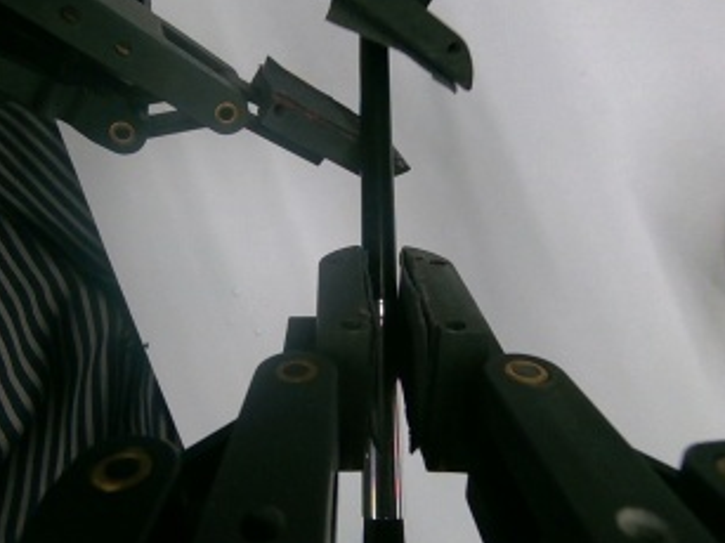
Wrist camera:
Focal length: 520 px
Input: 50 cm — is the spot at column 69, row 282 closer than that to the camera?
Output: Yep.
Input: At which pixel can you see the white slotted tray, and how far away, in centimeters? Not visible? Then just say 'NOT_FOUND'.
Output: NOT_FOUND
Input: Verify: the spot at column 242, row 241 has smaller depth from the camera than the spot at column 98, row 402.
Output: Yep.
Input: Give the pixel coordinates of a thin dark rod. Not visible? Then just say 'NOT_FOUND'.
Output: column 376, row 154
